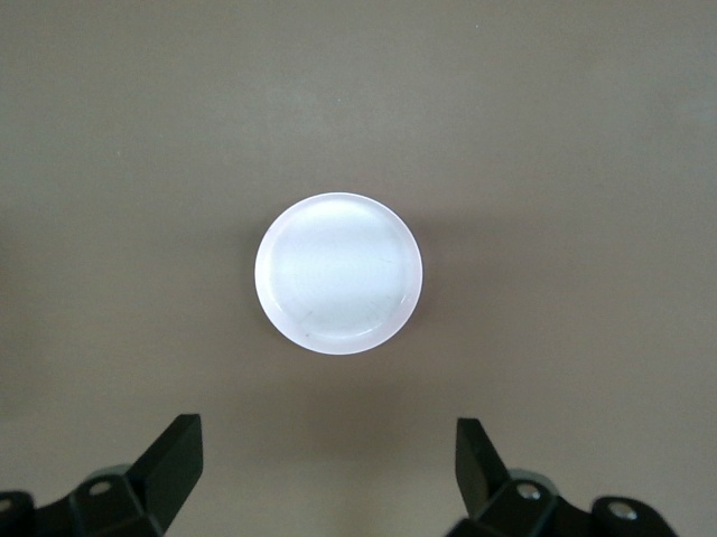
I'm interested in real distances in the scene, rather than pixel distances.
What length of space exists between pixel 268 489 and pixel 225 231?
0.337 m

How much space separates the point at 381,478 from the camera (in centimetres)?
55.8

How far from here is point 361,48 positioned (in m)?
0.445

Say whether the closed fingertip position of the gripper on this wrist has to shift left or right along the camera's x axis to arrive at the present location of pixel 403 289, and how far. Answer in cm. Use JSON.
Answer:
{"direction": "right", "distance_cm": 6.0}

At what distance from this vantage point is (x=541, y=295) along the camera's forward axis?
514 mm

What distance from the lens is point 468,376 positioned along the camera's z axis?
1.747 feet

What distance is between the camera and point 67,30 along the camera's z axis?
42.9 centimetres

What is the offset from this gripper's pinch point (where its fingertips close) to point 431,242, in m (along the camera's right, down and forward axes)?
(0.091, -0.092, 0.331)

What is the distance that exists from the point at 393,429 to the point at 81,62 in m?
0.536

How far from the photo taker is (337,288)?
0.500 m

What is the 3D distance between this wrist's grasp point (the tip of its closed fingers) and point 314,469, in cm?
43.8

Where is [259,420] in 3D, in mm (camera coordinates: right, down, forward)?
(-126, 185, 535)

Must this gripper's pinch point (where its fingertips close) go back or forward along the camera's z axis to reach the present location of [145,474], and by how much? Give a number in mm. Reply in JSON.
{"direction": "back", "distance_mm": 51}

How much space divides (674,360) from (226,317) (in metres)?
0.553

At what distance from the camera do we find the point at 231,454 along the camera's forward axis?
544 mm

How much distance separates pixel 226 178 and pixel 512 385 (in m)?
0.418

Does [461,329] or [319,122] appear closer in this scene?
[319,122]

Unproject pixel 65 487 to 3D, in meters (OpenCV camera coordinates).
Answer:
(-0.375, 0.275, 0.544)

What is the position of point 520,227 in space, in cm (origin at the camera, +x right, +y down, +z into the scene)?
(18.2, -4.9, 49.5)

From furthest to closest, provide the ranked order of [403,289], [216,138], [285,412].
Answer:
[285,412]
[403,289]
[216,138]

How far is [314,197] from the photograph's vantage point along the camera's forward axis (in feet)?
1.504

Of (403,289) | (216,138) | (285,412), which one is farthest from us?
(285,412)

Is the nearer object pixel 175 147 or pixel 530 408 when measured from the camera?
pixel 175 147

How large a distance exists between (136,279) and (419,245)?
1.063 ft

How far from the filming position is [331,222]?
482 millimetres

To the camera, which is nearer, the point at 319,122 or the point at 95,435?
the point at 319,122

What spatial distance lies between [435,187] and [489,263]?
0.109 m
